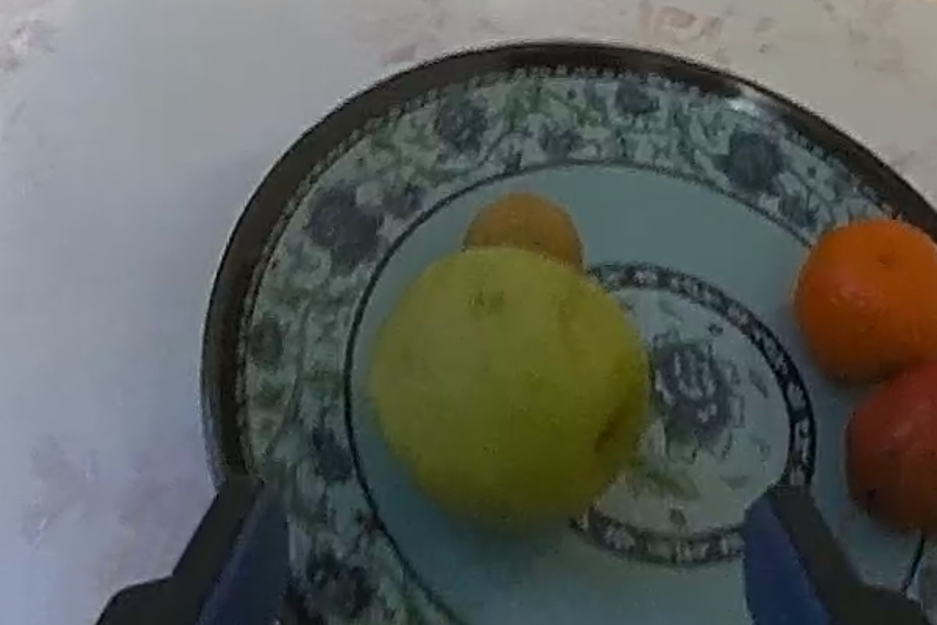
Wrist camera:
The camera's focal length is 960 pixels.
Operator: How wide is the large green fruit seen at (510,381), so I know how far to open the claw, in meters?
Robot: approx. 0.043 meters
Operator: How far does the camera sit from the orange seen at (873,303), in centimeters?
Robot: approx. 18.1 centimeters
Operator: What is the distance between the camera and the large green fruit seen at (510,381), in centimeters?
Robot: approx. 13.9 centimeters
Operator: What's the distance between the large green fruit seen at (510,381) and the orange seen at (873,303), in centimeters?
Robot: approx. 8.5 centimeters
